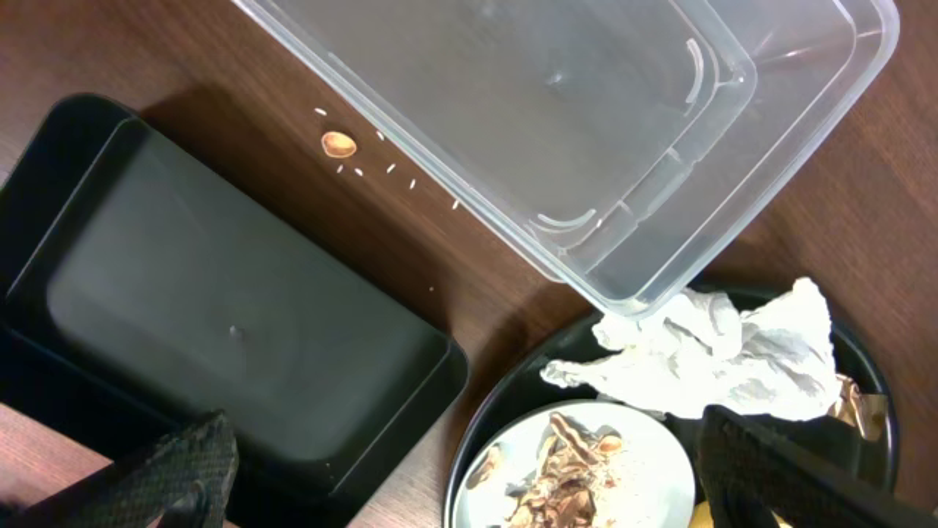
For the tool tip to get to the plate at [660, 493], move it 14.7 cm right, 24.9 cm down and 18.1 cm forward.
The straight-line distance between the gripper tips and the white tissue at [708, 354] is 27.5 cm.
From the hand's current position, the shallow black rectangular tray at [66, 387] is to the left.
